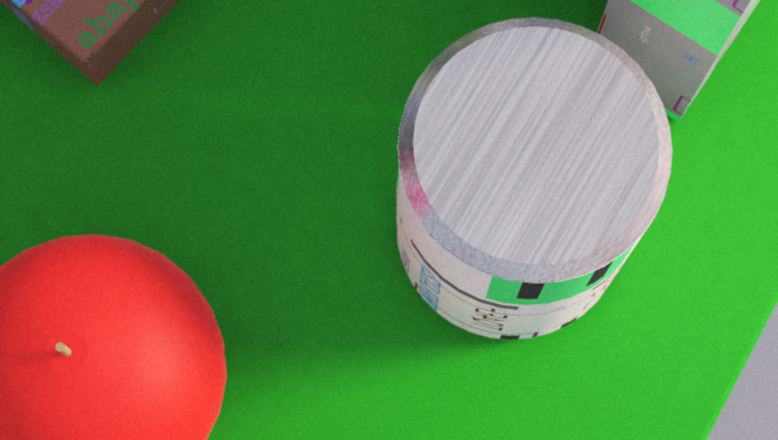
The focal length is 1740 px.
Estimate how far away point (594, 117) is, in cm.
46.8
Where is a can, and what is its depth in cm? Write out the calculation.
Pixel: (527, 174)
Endpoints: (408, 98), (631, 250)
Apparent span = sqrt((631 - 408)**2 + (250 - 98)**2) = 270 px
Real span ~ 7.2 cm
Depth = focal length * real span / apparent span = 1740 * 7.2 / 270 = 46.4 cm
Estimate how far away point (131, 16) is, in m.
0.563
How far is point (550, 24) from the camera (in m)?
0.475
